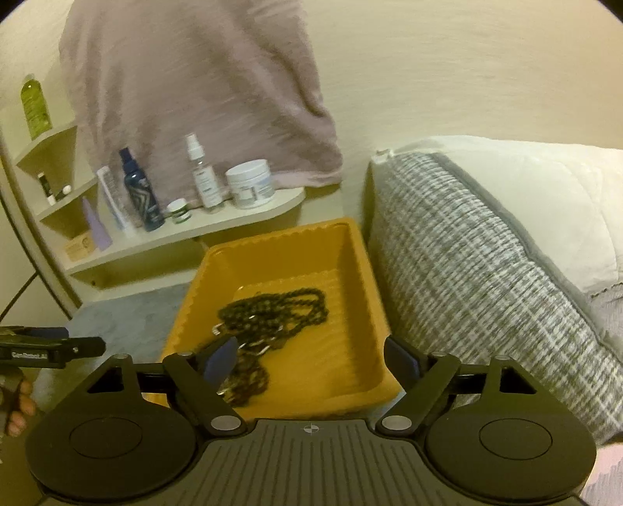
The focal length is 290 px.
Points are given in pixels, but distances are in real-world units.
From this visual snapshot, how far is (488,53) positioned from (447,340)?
499 millimetres

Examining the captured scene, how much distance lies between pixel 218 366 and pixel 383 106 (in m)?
0.460

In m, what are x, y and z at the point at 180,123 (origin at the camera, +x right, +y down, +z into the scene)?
(-0.201, -0.225, 0.377)

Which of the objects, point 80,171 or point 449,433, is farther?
point 80,171

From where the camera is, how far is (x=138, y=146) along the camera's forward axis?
0.389 metres

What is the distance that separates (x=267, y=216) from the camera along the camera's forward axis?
38.8 cm

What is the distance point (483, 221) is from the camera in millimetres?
214

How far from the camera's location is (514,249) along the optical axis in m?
0.188

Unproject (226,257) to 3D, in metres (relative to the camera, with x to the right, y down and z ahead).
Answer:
(-0.119, -0.017, 0.398)

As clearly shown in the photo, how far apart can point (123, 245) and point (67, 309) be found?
36.3 cm

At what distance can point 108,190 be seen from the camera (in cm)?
39.0

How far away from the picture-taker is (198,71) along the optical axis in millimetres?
330

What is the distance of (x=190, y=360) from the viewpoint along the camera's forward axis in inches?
3.53

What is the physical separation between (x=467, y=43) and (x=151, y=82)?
520mm

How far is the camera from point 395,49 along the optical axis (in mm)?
354

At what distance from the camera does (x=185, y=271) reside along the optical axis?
0.502 metres

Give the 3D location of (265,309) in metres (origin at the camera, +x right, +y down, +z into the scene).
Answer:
(-0.050, 0.043, 0.312)

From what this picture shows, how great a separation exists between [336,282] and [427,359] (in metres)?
0.285

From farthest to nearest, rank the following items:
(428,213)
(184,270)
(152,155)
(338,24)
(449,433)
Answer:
(184,270) → (152,155) → (338,24) → (428,213) → (449,433)

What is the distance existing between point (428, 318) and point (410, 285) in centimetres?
4.0

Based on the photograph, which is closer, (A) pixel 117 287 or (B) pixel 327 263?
(B) pixel 327 263

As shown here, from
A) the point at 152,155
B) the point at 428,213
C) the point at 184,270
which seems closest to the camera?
the point at 428,213

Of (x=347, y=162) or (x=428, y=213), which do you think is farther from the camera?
(x=347, y=162)
